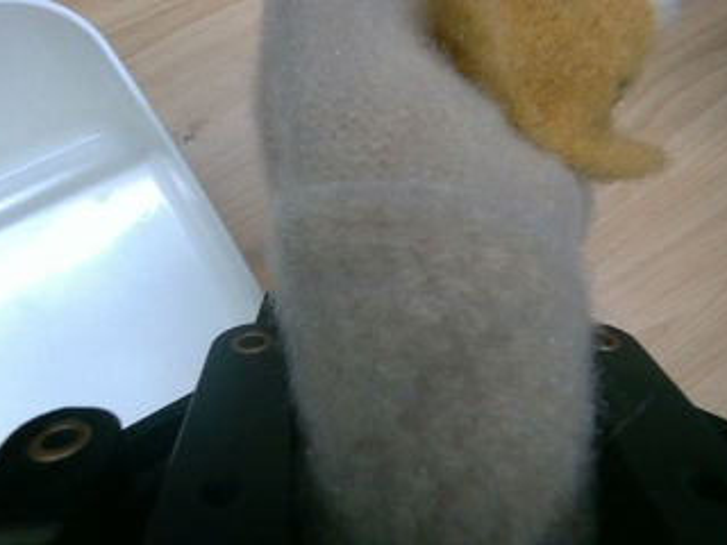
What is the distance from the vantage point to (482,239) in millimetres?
64

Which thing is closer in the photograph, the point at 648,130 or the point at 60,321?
the point at 60,321

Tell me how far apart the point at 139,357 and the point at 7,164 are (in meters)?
0.118

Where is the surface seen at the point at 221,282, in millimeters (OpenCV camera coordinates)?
(-75, 5, 259)

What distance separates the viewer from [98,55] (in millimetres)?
191

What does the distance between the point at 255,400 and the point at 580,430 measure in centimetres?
4.4

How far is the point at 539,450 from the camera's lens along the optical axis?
2.30 inches

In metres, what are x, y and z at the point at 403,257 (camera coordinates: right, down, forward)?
(0.005, -0.002, 0.063)

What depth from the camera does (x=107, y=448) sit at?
6.5cm

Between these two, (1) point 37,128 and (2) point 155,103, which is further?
(2) point 155,103

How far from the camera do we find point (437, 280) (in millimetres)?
62

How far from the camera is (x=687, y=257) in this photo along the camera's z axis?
29.8 centimetres

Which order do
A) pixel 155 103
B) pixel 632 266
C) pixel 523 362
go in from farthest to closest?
1. pixel 632 266
2. pixel 155 103
3. pixel 523 362

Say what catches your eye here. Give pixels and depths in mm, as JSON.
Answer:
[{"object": "grey plush toy", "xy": [428, 296], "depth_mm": 61}]

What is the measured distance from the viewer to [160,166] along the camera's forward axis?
0.855 ft

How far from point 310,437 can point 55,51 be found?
8.16 inches

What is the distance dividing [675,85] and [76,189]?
1.186 feet

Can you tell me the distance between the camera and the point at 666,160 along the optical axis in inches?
11.95
